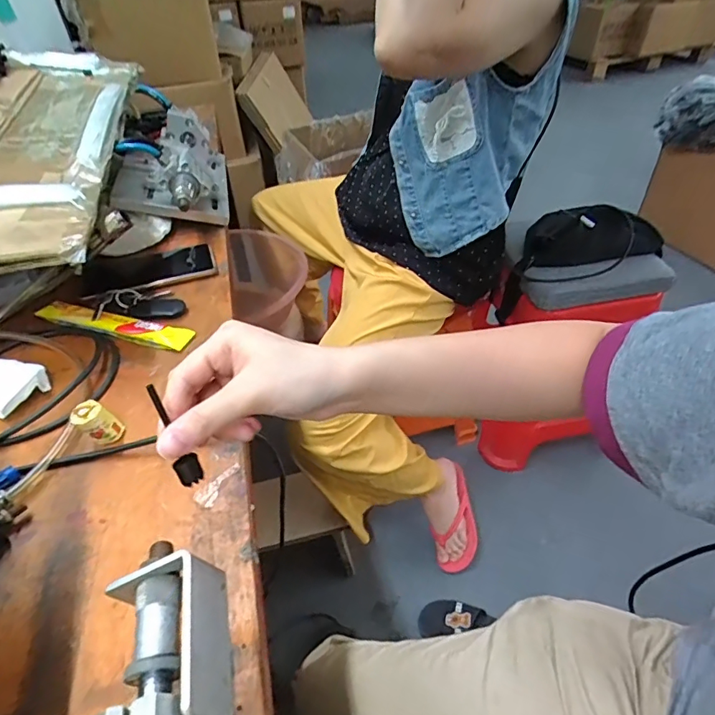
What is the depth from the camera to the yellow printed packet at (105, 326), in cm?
54.2
